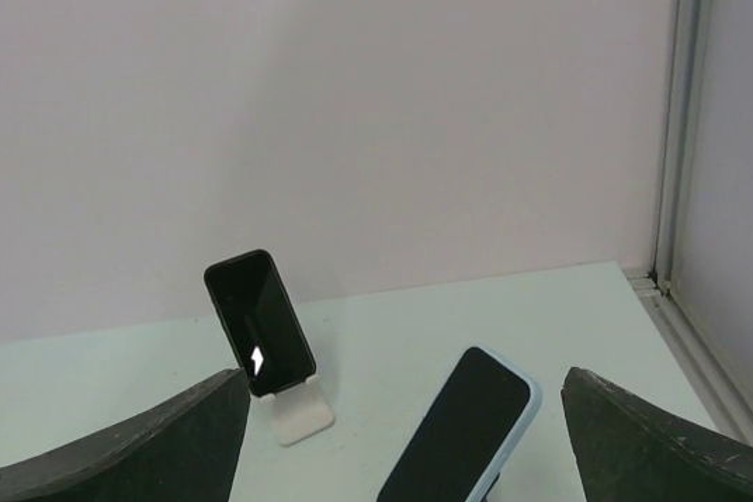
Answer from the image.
### how far forward must the claw go to be level with the white-edged phone seen at x=488, y=402
10.3cm

### Along the line the hand is pointing, how far ahead of the fingertips does the pale blue case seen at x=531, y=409 lie?
8.8cm

### how far left or right do the fingers have to go to be in line with the white-edged phone seen at x=488, y=402
5.3cm right

### In which direction and by how much should the end effector translate sideways to align with the pale blue case?
7.7cm right

